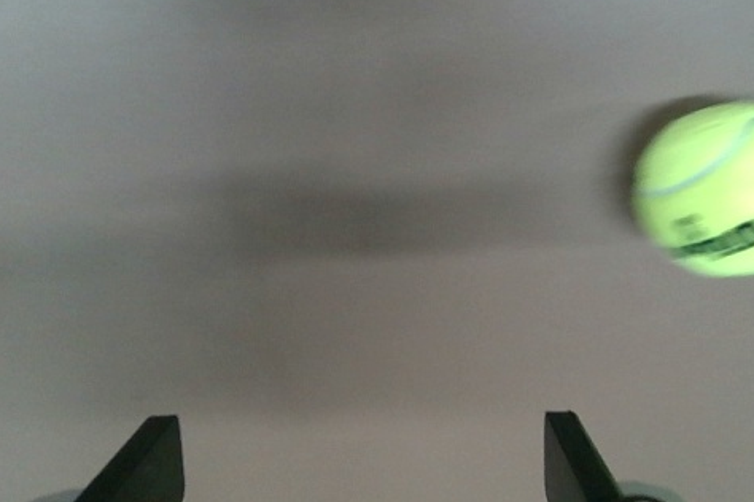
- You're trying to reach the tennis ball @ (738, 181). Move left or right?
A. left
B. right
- B
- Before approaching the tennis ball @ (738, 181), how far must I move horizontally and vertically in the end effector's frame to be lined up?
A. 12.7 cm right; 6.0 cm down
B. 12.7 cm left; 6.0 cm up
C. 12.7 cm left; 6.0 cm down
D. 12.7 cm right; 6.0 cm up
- D
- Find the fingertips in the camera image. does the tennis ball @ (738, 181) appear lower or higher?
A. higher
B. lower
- A
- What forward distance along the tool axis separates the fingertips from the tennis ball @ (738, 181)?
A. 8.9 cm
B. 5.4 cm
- B
